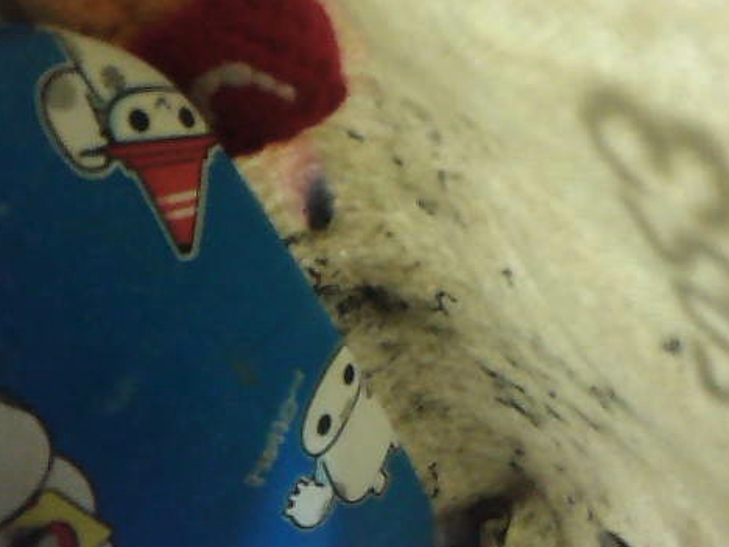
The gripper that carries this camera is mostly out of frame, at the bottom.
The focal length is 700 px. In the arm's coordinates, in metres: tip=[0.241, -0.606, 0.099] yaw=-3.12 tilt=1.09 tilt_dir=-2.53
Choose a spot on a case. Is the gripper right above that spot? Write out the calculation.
Case: pixel (111, 382)
Going straight down, the gripper lands at: (199, 510)
Gap right in the image ≈ -0.014 m
Gap up in the image ≈ 0.020 m
Image right, in the arm's axes = (cos(yaw), sin(yaw)) = (cos(-3.12), sin(-3.12)) = (-1.000, -0.022)
Image up, in the arm's axes = (-sin(yaw), cos(yaw)) = (0.022, -1.000)
Move = gap right × image right + gap up × image up = -0.014 × (-1.000, -0.022) + 0.020 × (0.022, -1.000) = (0.014, -0.020) m
New position = tip + move = (0.241, -0.606) + (0.014, -0.020) = (0.255, -0.626) m
Distance to move = √(0.014² + (-0.020)²) = 0.024 m
Lined up (within 0.02 m)? 0.024 ≥ 0.02, so no
